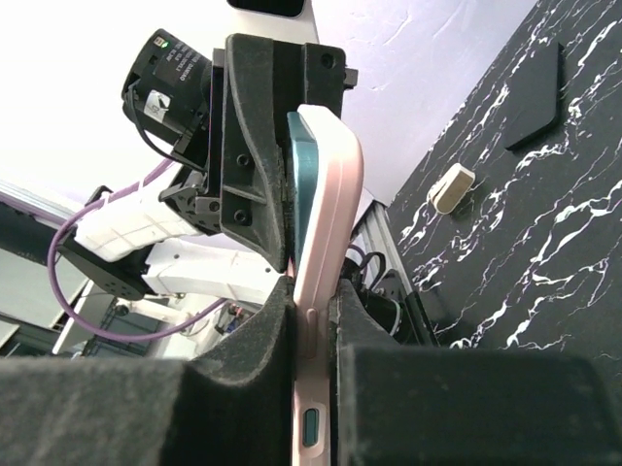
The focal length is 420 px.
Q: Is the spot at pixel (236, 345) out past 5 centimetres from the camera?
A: yes
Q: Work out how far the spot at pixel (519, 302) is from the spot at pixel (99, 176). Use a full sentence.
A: Measured point to point, the spot at pixel (519, 302) and the spot at pixel (99, 176) are 68.7 centimetres apart.
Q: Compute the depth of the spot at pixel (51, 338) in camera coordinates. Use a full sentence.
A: The distance between the camera and the spot at pixel (51, 338) comes out to 284.0 centimetres.
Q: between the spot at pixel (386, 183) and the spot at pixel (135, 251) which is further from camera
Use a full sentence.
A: Of the pair the spot at pixel (386, 183) and the spot at pixel (135, 251), the one farther out is the spot at pixel (386, 183).
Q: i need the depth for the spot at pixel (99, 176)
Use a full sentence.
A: The scene depth at the spot at pixel (99, 176) is 74.7 centimetres.
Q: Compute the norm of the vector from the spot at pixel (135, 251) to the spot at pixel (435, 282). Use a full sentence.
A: The straight-line distance between the spot at pixel (135, 251) and the spot at pixel (435, 282) is 36.4 centimetres.
